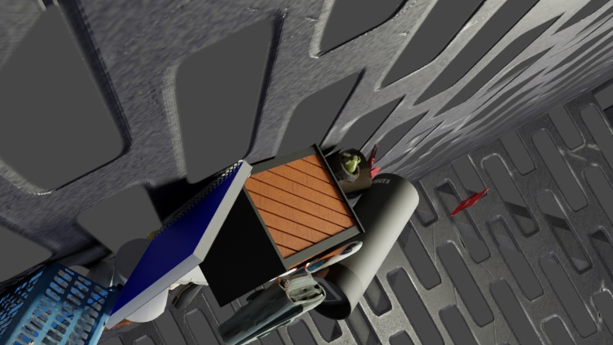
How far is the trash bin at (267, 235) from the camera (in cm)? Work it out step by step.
Edges: (192, 280), (347, 200)
True size parallel to the image plane ≈ 23.6 cm
Size in the image = sqrt((347 - 192)^2 + (280 - 200)^2) = 174 px
Focal length ≈ 710 px
Depth = focal length * true size / size in the image = 710 * 23.6 / 174 = 96.3 cm
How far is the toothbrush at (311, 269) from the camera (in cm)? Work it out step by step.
Edges: (247, 296), (362, 244)
True size parallel to the image plane ≈ 17.5 cm
Size in the image = sqrt((362 - 247)^2 + (296 - 244)^2) = 126 px
Depth = focal length * true size / size in the image = 710 * 17.5 / 126 = 98.6 cm
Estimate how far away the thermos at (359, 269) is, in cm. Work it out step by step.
Edges: (403, 176), (320, 314)
True size parallel to the image plane ≈ 24.2 cm
Size in the image = sqrt((403 - 320)^2 + (314 - 176)^2) = 161 px
Depth = focal length * true size / size in the image = 710 * 24.2 / 161 = 106.7 cm
